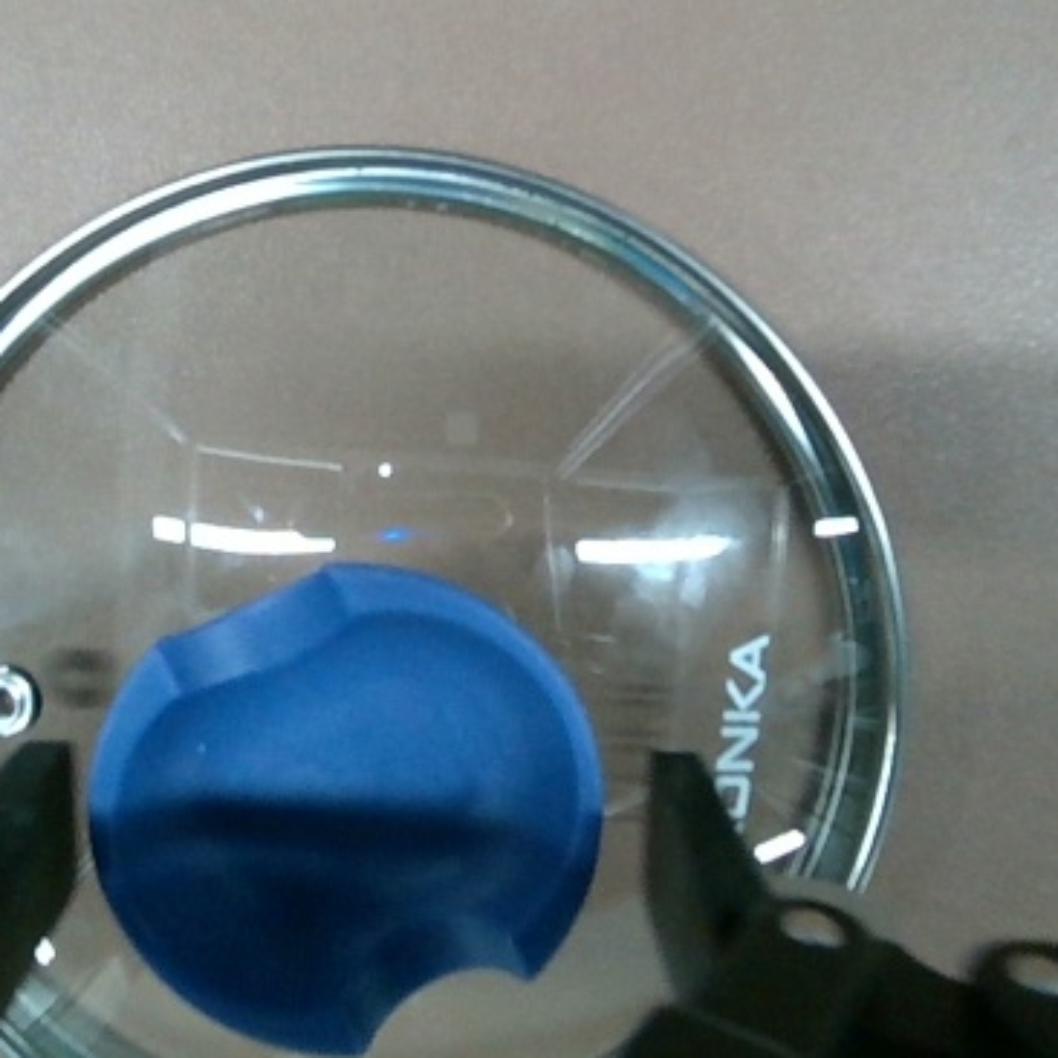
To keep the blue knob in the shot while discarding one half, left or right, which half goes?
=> right
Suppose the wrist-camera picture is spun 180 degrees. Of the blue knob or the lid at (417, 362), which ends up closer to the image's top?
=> the blue knob
